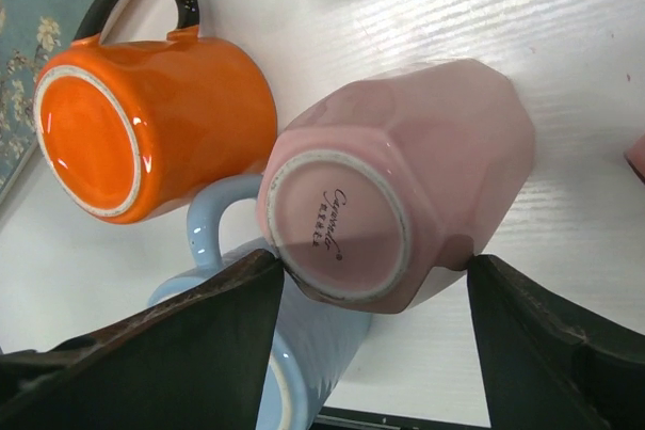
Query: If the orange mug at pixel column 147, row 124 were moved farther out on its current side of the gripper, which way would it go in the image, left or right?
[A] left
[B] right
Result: A
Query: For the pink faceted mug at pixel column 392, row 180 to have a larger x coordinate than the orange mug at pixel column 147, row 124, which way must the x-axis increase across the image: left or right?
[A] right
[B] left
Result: A
